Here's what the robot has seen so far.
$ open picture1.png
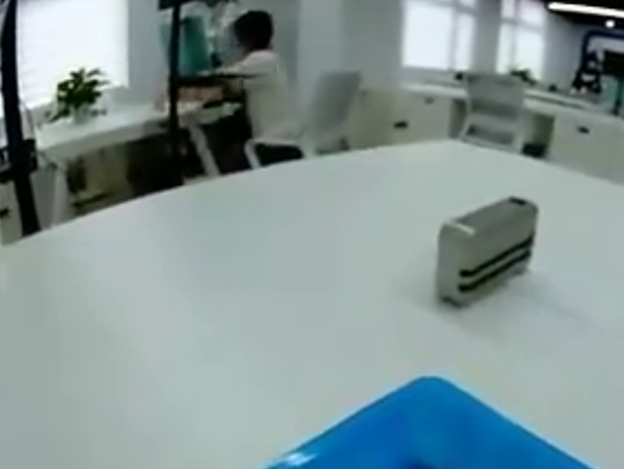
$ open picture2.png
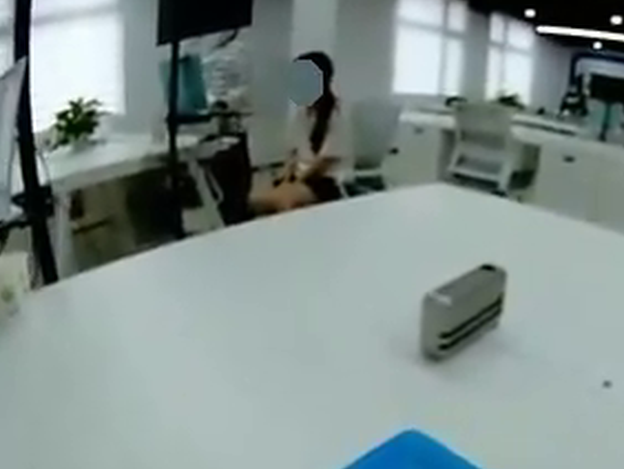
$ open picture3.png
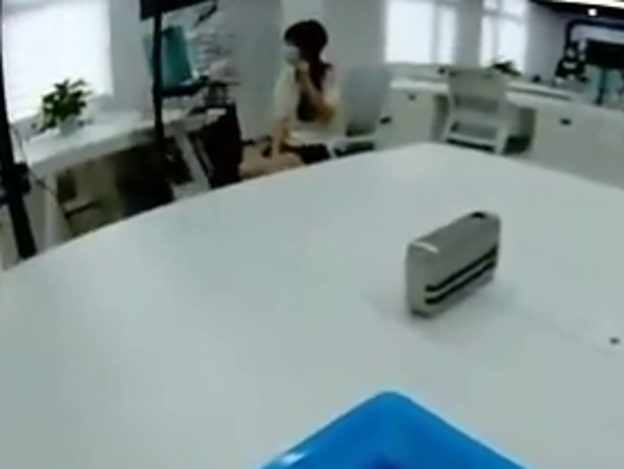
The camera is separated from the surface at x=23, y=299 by 50 centimetres.
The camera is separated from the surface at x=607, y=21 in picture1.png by 498 centimetres.
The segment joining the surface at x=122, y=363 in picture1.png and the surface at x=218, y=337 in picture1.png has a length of 7 centimetres.
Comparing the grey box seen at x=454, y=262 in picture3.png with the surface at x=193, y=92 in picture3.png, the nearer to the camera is the grey box seen at x=454, y=262 in picture3.png.
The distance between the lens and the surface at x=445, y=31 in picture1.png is 552 centimetres.
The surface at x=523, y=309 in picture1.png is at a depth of 35 centimetres.
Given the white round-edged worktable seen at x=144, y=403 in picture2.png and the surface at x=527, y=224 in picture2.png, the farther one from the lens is the surface at x=527, y=224 in picture2.png.
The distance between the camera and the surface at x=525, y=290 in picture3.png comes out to 43 centimetres.
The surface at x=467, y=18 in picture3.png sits 578 centimetres from the camera.
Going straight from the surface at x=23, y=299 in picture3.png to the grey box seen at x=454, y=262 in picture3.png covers 50 centimetres.
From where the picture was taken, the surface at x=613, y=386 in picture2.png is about 36 centimetres away.
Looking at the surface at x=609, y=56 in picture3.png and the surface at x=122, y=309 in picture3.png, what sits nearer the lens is the surface at x=122, y=309 in picture3.png.
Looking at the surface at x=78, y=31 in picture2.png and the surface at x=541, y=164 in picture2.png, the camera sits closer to the surface at x=541, y=164 in picture2.png.
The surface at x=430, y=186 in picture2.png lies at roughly 115 centimetres from the camera.
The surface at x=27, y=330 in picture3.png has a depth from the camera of 43 centimetres.
